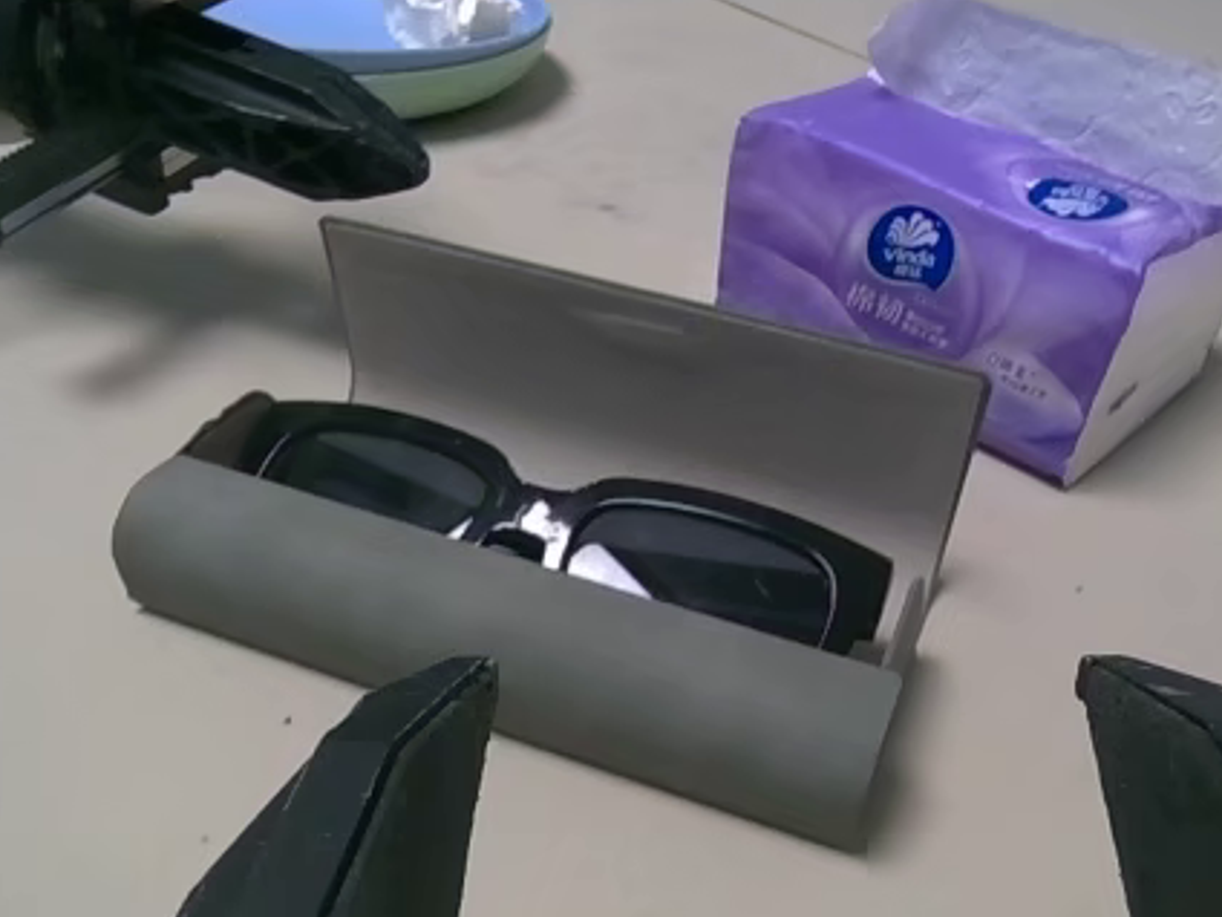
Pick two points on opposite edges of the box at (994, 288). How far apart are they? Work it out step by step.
Physical size ≈ 14.0 cm
Edge pixels: (725, 222), (1212, 342)
Apparent size = √((1212 - 725)² + (342 - 222)²) = 502 px
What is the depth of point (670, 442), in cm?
26.3
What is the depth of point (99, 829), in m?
0.19
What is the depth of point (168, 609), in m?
0.23
